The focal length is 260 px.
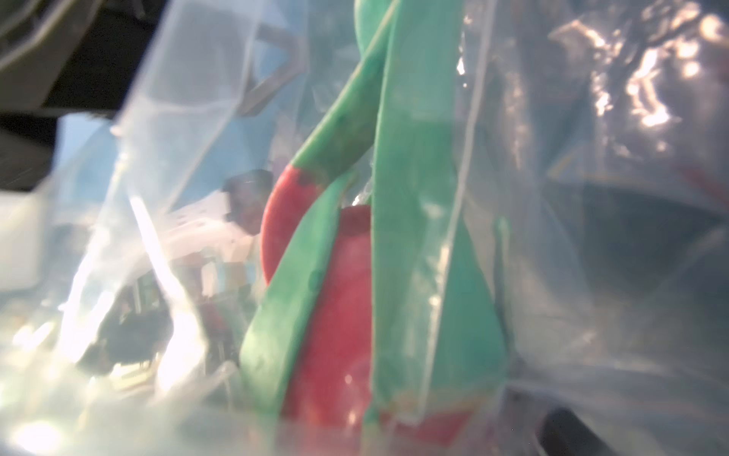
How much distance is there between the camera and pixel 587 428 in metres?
0.07

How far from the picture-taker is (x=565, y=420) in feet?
0.22

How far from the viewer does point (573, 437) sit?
0.210 feet
